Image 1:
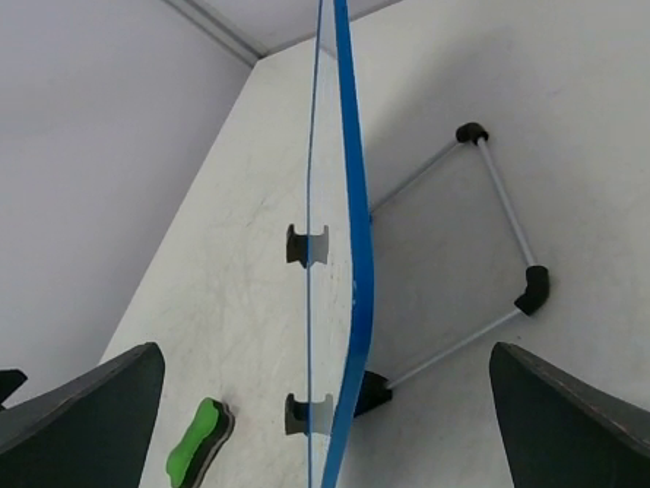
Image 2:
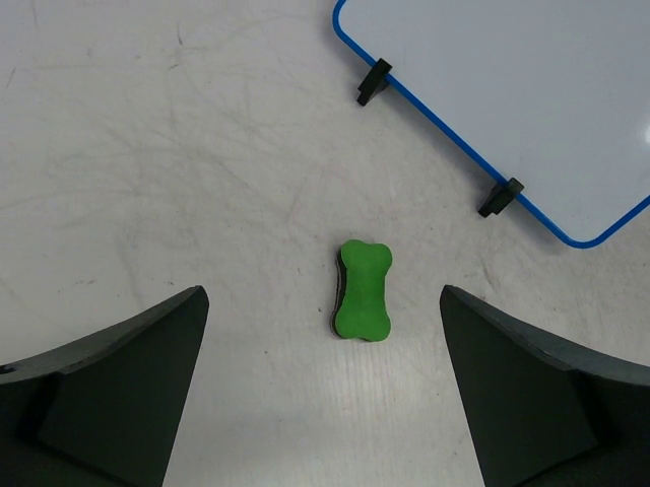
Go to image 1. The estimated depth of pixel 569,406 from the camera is 3.9in.
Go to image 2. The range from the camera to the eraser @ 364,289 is 11.1in.
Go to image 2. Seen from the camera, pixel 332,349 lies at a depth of 11.2in.
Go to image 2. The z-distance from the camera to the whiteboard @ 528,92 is 11.9in.
